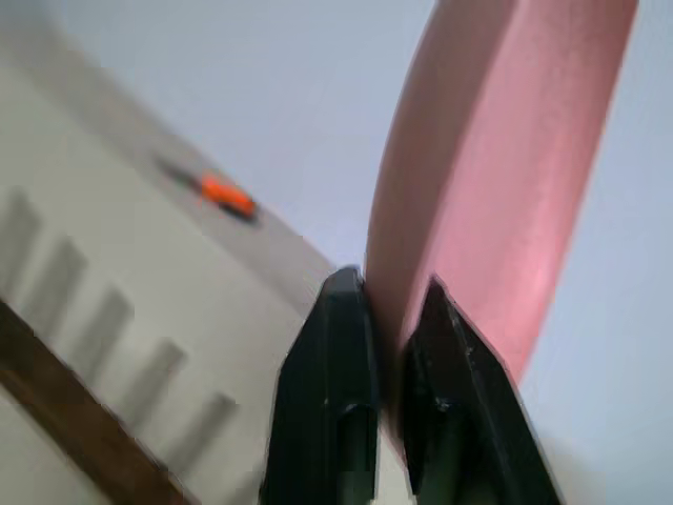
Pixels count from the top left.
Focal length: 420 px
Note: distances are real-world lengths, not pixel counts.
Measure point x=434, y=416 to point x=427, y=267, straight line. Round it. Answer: 2 cm.
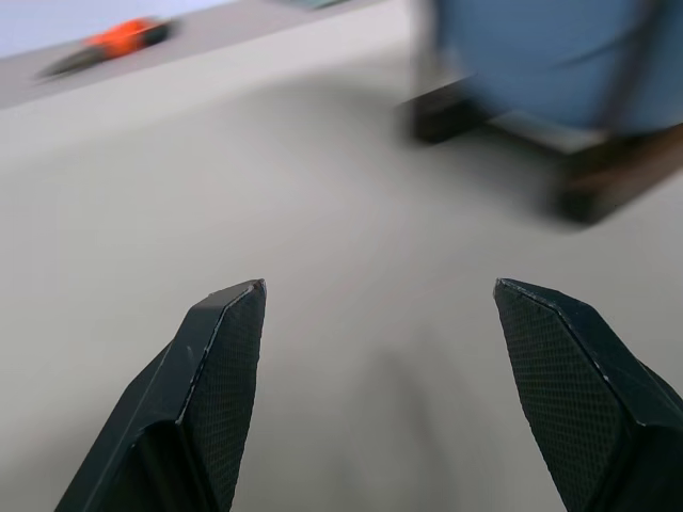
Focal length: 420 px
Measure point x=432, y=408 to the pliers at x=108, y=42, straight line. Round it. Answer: 51 cm.
